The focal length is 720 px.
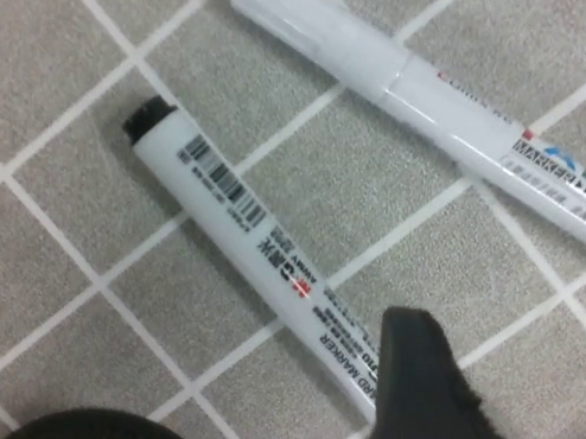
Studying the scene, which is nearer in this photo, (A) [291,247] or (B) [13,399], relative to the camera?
(A) [291,247]

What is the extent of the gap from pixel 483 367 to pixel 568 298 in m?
0.028

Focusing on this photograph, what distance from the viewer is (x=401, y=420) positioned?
0.078 m

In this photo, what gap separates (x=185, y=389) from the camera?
19.9cm

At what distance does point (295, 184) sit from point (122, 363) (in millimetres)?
70

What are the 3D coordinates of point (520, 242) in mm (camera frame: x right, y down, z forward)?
(57, 6, 186)

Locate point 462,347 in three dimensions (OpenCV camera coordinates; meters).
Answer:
(0.044, 0.034, 0.192)

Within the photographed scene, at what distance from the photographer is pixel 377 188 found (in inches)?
7.28

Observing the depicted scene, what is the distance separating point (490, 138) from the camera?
0.550 ft

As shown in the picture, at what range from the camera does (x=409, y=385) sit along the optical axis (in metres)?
0.086

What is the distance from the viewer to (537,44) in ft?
0.576

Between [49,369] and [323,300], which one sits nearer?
[323,300]

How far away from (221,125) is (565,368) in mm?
109

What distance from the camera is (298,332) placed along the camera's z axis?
17.9 centimetres

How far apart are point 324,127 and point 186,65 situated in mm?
38

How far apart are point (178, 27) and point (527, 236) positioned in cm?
10.2

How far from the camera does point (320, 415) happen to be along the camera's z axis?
0.650ft

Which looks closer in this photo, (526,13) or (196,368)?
(526,13)

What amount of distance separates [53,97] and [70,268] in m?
0.046

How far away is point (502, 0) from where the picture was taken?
0.571ft

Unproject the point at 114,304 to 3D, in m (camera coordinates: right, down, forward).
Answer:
(-0.049, 0.023, 0.195)
